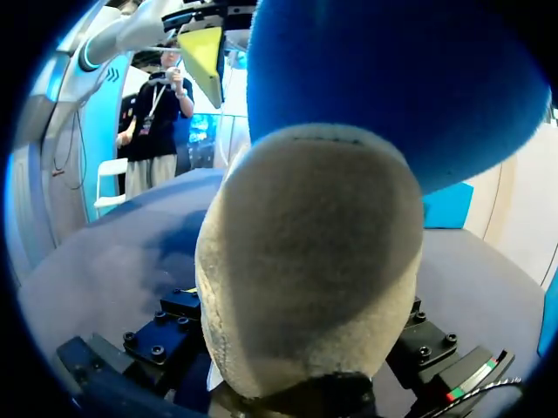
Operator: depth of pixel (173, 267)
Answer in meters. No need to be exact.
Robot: Somewhere near 0.15 m.
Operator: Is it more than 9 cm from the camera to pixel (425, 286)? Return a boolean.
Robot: True
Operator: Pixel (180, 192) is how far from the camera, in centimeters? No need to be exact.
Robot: I'd say 40 cm.
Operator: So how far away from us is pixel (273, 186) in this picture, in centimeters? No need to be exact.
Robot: I'd say 5 cm.
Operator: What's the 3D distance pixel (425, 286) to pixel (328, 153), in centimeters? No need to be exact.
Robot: Best guess: 22 cm.
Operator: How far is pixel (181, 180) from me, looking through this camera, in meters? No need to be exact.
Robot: Around 0.52 m.
